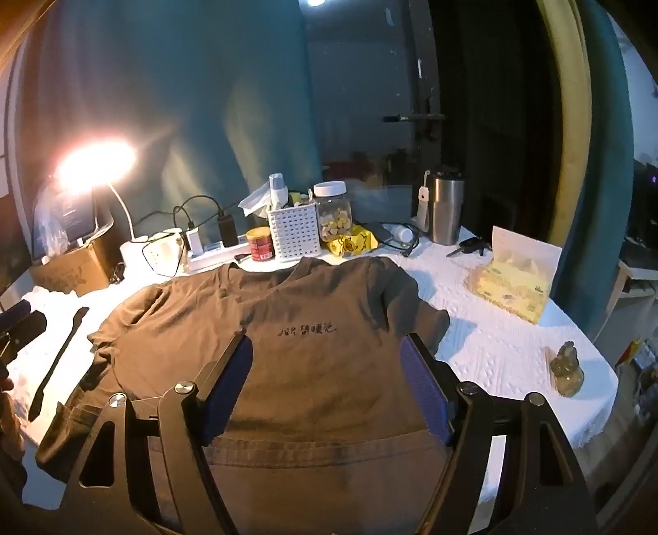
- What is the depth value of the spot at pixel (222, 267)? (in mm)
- Maybe 495 millimetres.
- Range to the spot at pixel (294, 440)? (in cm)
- Around 20.5 centimetres.
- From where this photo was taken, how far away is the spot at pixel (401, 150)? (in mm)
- About 628 millimetres from the camera.
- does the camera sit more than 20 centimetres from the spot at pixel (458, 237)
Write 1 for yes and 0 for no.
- 1
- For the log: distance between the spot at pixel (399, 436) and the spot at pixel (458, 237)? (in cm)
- Roughly 46.2 centimetres.
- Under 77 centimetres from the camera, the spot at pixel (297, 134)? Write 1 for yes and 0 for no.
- 1
